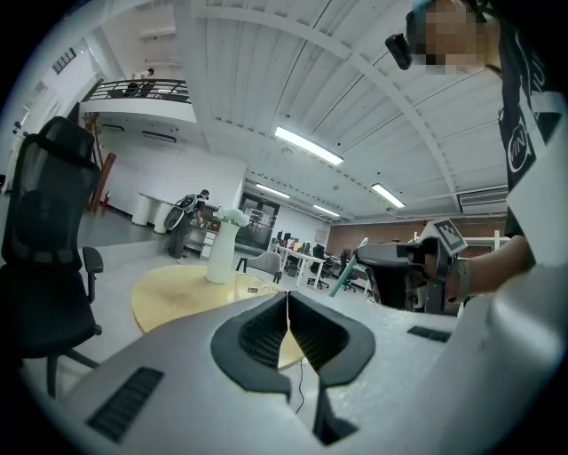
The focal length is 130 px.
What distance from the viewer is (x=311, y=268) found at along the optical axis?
12.475 feet

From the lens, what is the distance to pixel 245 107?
184.1 centimetres

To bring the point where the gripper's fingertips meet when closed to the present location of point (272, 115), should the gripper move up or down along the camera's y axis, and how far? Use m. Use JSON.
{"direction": "up", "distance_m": 2.008}

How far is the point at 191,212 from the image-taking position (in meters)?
2.35

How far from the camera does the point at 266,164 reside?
3701mm

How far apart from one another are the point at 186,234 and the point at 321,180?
3.71 m

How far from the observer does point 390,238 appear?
3884mm

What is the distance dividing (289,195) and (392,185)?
3.13m

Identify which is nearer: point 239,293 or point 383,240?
point 239,293

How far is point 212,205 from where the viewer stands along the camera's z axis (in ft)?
10.80

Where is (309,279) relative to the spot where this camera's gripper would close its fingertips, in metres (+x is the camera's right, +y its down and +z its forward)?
(0.706, 1.516, 3.689)

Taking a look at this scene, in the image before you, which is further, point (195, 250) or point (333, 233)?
point (333, 233)

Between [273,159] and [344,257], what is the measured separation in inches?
146.21

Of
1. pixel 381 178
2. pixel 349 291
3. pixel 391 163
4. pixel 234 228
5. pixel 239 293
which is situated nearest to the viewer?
pixel 239 293

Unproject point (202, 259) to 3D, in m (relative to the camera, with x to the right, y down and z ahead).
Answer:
(-1.921, 0.775, 2.795)

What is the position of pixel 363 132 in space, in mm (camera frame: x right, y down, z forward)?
(1284, -1545, 1756)

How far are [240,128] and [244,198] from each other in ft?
10.14

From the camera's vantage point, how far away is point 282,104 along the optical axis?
1679 millimetres

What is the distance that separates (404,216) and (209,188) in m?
6.07

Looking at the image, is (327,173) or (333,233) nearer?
(327,173)

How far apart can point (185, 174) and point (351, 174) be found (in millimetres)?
4365

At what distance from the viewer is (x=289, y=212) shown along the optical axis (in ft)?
16.90

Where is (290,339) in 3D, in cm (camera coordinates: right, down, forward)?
(1.3, 26.6, 26.3)

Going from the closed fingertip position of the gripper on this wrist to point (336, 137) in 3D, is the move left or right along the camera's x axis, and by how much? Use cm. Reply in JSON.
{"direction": "right", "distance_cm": 91.3}

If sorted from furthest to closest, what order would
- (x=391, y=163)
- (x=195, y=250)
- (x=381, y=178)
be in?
1. (x=195, y=250)
2. (x=381, y=178)
3. (x=391, y=163)

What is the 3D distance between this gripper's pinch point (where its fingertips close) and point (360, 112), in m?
2.41

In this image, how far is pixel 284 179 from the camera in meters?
4.34
